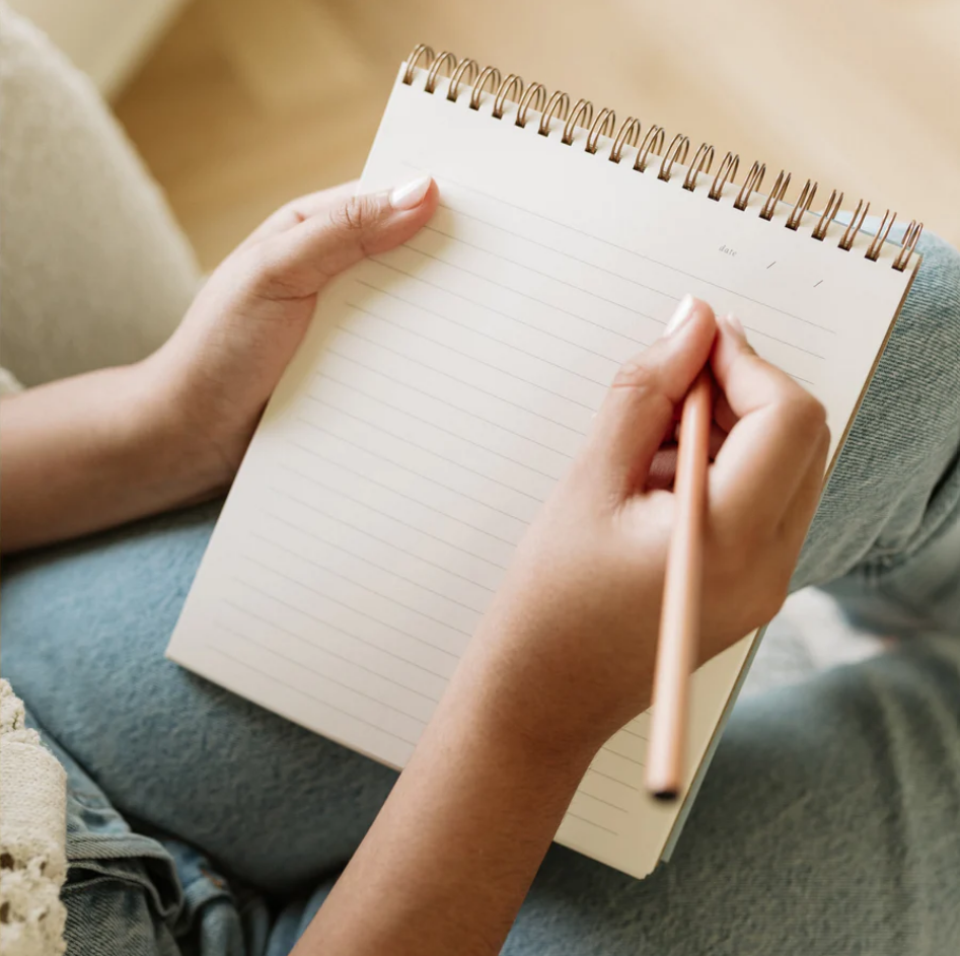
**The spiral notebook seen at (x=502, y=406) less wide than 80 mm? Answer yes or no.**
no

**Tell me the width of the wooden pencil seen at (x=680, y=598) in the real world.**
roughly 8 mm

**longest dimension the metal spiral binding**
roughly 151 mm

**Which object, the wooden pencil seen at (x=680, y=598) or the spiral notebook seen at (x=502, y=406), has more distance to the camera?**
the spiral notebook

